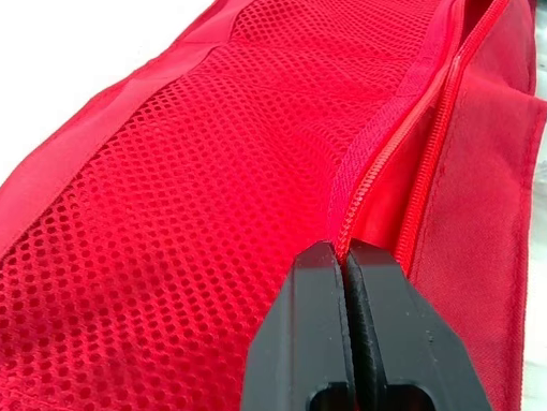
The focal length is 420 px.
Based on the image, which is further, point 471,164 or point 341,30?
point 341,30

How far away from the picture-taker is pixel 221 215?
141mm

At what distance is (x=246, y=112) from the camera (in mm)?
169

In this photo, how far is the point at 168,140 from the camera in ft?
0.527

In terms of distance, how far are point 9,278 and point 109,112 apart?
0.251ft

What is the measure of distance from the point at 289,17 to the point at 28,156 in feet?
0.445

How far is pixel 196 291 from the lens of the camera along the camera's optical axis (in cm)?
12.3

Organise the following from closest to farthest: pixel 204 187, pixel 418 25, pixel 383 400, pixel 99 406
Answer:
1. pixel 383 400
2. pixel 99 406
3. pixel 204 187
4. pixel 418 25

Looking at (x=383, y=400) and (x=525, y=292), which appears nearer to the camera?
(x=383, y=400)

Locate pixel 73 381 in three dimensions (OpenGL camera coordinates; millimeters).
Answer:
(-52, -46, -110)

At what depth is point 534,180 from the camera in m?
0.166

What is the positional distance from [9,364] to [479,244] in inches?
5.54

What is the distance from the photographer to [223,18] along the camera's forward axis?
21.3 centimetres

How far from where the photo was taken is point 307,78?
18.3 cm

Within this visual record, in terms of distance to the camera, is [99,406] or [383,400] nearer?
[383,400]

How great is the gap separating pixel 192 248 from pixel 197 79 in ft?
0.271

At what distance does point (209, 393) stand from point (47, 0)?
0.838 feet

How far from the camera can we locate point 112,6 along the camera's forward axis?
9.89 inches

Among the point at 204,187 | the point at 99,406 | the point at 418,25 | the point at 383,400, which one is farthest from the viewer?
the point at 418,25

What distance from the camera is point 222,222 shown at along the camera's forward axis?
138 mm

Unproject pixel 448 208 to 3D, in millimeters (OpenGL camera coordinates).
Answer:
(56, -1, -129)

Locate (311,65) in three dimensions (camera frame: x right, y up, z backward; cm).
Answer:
(1.7, 6.2, -18.8)

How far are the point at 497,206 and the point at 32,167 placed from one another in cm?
16.8
